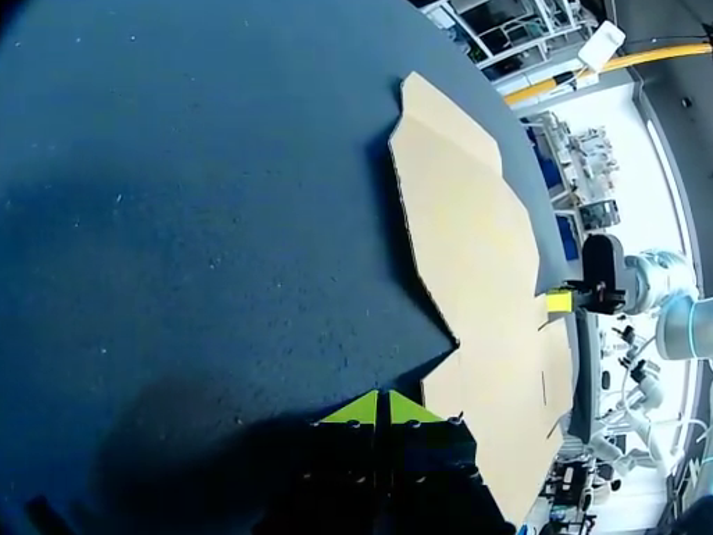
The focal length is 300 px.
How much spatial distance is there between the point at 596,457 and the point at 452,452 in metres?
2.16

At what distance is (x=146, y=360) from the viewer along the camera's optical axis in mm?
55

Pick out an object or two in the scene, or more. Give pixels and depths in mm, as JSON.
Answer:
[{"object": "cardboard", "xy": [478, 281], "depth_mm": 174}]

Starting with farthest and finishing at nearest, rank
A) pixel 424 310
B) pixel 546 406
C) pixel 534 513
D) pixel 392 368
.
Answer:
pixel 534 513 → pixel 546 406 → pixel 424 310 → pixel 392 368

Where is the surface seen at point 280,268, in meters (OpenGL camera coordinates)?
(-0.023, 0.000, -0.088)

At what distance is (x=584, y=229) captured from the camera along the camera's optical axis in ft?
10.58

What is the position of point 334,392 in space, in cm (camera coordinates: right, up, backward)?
(-0.8, -4.0, -8.9)

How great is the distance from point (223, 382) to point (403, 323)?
7.7 centimetres

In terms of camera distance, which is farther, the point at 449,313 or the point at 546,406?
the point at 546,406

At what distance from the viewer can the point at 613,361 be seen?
113.88 inches

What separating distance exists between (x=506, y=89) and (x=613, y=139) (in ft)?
6.84

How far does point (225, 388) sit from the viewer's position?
0.221ft

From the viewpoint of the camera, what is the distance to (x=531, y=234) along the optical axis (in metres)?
0.30

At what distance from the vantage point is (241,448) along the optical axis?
0.06 meters

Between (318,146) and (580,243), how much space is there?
4.53 meters

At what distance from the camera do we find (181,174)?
71mm

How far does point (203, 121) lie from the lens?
0.08m

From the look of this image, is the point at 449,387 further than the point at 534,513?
No
